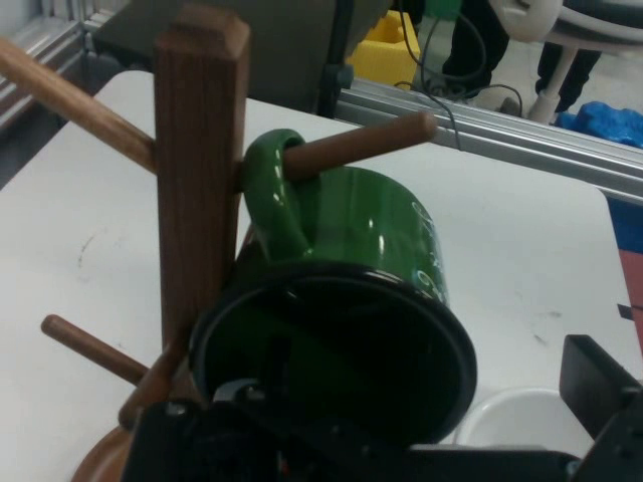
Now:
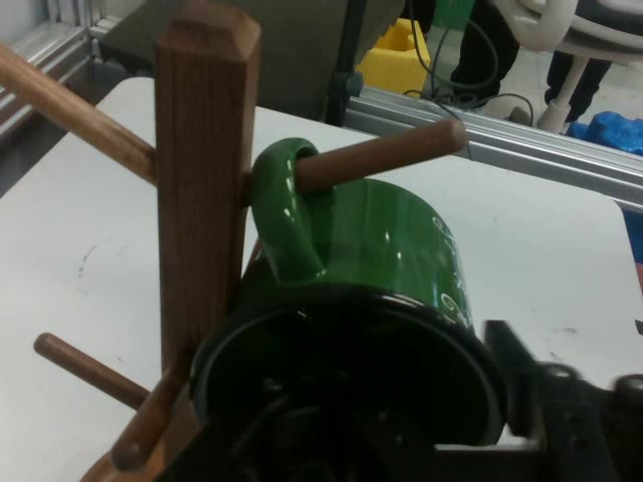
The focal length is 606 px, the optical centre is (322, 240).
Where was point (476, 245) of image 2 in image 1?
[464, 233]
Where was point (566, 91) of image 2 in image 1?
[555, 82]
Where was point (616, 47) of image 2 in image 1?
[605, 38]
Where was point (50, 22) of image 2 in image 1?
[44, 16]
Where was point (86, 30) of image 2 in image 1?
[80, 24]
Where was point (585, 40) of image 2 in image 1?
[574, 31]
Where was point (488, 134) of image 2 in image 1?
[477, 124]
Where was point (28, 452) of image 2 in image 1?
[33, 433]
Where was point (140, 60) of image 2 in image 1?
[133, 54]
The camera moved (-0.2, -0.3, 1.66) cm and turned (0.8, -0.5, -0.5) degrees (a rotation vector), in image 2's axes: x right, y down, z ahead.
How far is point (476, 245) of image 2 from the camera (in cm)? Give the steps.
In image 1: (464, 233)
Lens distortion: small
With the camera's turn undone = (464, 233) rotated by (-0.8, 0.5, 0.5) degrees = (470, 243)
Shift in x = 470 - 476 = -6 px, too small to triangulate
Estimated depth: about 61.5 cm
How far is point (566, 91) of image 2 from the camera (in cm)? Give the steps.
In image 1: (555, 82)
Lens distortion: small
With the camera's turn undone = (555, 82) rotated by (-0.8, 0.5, 0.5) degrees = (562, 93)
Shift in x = 562 - 566 = -4 px, too small to triangulate
Estimated depth: about 155.5 cm
